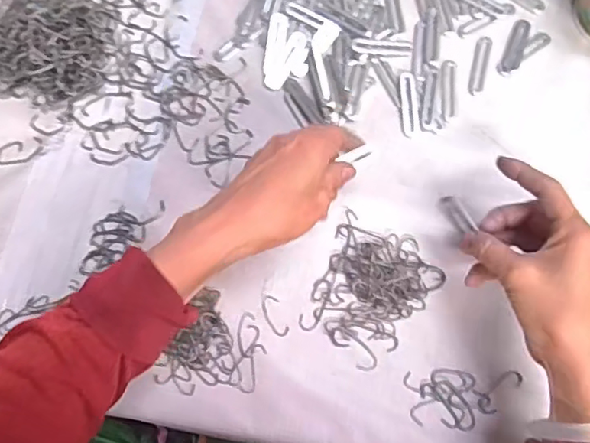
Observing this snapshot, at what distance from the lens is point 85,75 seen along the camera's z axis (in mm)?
501

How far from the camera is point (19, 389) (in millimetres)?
296

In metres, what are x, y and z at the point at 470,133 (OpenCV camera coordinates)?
(0.150, -0.075, 0.491)

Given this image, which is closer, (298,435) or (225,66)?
(298,435)

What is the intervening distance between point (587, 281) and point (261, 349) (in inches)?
9.12

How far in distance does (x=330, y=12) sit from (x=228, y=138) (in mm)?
153

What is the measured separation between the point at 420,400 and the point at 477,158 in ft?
0.656

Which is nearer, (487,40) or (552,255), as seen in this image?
(552,255)

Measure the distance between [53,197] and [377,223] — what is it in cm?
27.2

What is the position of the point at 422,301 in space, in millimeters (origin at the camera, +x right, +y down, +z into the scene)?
(99, 62, 450)

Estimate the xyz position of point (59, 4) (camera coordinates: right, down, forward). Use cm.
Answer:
(-20.7, -19.1, 50.6)

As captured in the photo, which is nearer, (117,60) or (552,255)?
(552,255)

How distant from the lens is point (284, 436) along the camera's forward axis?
434 millimetres

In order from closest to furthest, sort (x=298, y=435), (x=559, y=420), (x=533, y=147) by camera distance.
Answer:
(x=559, y=420) < (x=298, y=435) < (x=533, y=147)

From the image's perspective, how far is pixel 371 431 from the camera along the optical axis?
0.429 metres

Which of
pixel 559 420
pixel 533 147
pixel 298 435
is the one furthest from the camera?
pixel 533 147

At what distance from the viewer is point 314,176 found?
0.357 meters

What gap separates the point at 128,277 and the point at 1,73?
0.289 m

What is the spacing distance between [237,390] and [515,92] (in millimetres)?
341

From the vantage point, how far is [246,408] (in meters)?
0.436

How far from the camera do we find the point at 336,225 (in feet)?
1.539

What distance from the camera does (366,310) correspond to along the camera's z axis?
450mm

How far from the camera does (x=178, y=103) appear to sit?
501 mm
